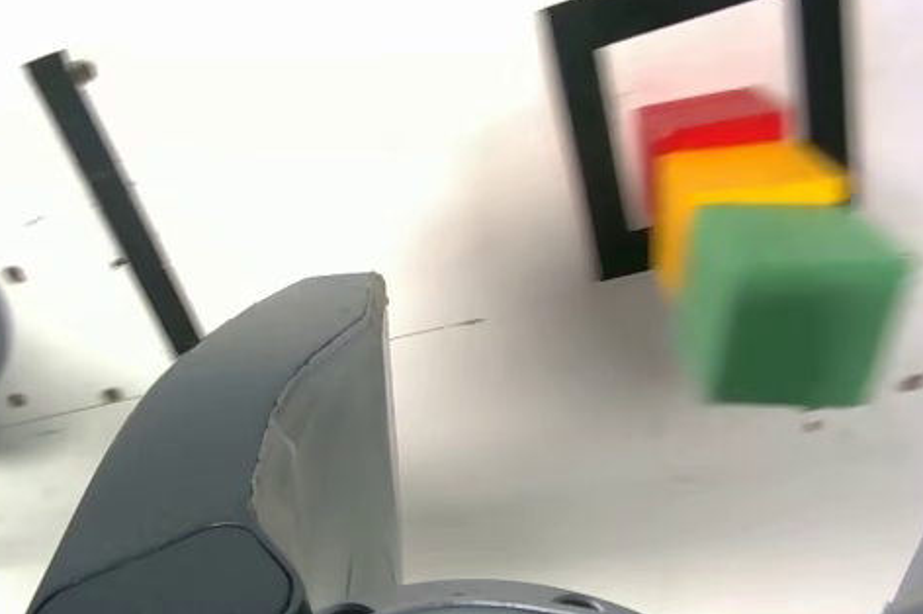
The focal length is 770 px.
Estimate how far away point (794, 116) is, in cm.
27.0
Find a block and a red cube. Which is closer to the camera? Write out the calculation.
Block: at (787, 302), depth ≈ 17.9 cm
Red cube: at (740, 116), depth ≈ 23.9 cm
Comparison: 17.9 < 23.9
Answer: block
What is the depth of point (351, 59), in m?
0.278
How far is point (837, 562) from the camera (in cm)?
36.3
